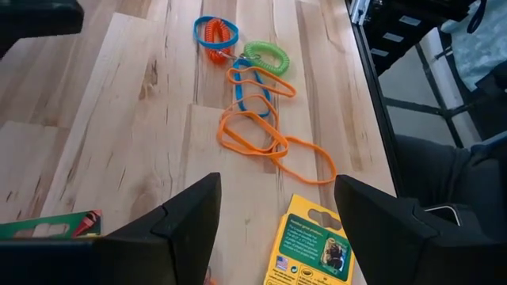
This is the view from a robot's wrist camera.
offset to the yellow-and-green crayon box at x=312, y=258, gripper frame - Right 36 mm, down 102 mm, forward 66 mm
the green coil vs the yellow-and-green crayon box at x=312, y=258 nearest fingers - The yellow-and-green crayon box
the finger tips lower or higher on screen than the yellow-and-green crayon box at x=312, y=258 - Higher
